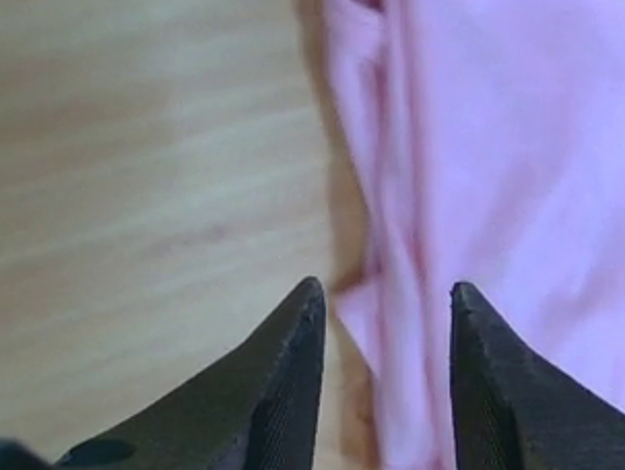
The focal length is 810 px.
- Find the depth of pixel column 310, row 106.
(A) 21.7 cm (B) 34.1 cm (C) 53.7 cm
- A
- Find out if pixel column 227, row 194 is farther than 50 cm from the camera
(A) Yes (B) No
- B
- distance from camera to pixel column 392, row 322?
(A) 100.7 cm (B) 22.7 cm (C) 212.4 cm (D) 47.8 cm
- B
